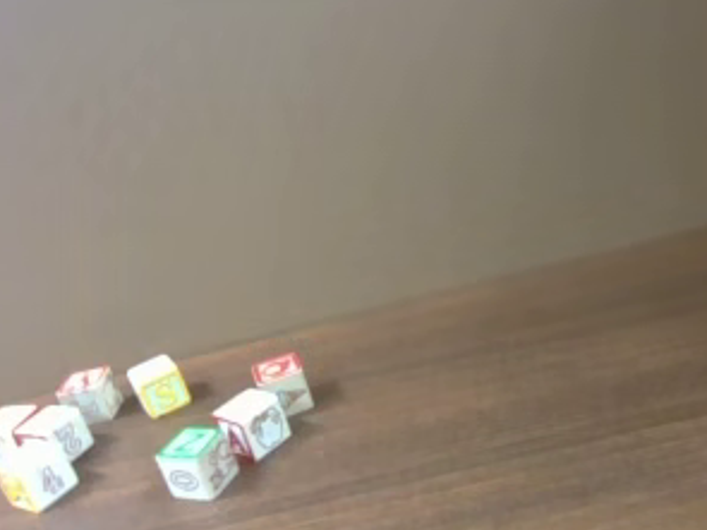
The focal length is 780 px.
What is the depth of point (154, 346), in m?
0.618
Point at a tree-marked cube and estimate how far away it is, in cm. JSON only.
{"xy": [197, 464], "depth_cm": 42.9}
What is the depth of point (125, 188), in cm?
56.4
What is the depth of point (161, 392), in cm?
53.6
